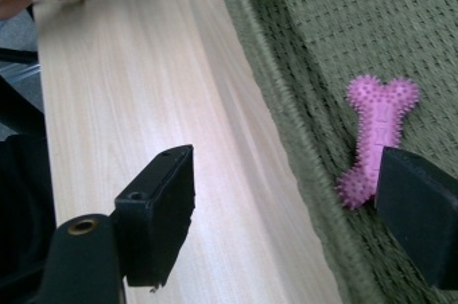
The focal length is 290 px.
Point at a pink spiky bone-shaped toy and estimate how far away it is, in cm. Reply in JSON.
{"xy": [377, 135], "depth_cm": 23.1}
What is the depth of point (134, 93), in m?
0.327
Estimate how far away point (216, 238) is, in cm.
26.1
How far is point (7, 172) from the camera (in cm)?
38.8
